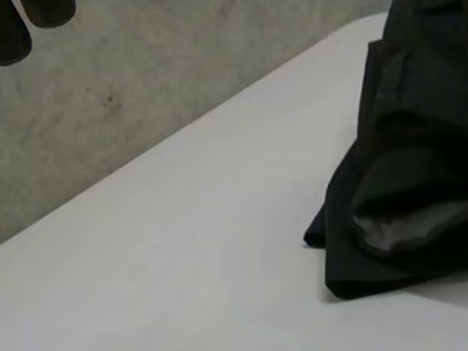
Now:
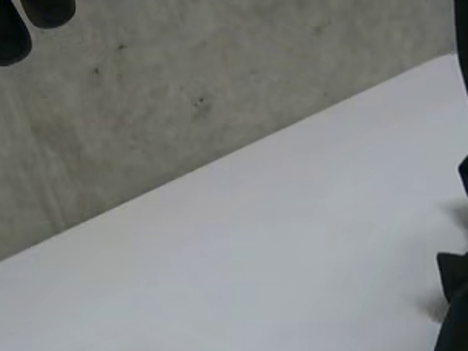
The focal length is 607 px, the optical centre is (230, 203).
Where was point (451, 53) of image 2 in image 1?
[362, 19]
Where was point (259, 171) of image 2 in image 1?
[179, 164]
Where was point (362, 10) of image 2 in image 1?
out of view
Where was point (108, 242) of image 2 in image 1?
[29, 261]
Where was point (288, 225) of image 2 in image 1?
[211, 216]
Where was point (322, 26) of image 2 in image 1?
[226, 7]
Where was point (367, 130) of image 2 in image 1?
[283, 107]
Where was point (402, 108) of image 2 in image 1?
[316, 80]
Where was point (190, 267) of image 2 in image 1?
[114, 275]
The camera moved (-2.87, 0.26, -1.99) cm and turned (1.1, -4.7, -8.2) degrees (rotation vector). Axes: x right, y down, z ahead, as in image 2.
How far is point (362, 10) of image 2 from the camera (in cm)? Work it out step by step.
Same point in image 1: out of view, so can't triangulate
Depth ~ 84.9 cm
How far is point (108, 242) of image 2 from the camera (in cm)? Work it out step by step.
Same point in image 1: (29, 261)
Lens distortion: small
Without the rotation = (29, 261) rotated by (-1.1, 4.7, 8.2) degrees = (76, 246)
Parallax in x = 76 - 108 = -32 px
Pixels from centre = 76 - 230 = -154 px
Depth = (focal length * move right - pixels from centre * move ahead) / parallax = (607 * (-2.87) - (-154) * (-1.99)) / (-32) = (-1742.09 - 306.46) / (-32) = -2048.55 / (-32) = 64.0 cm
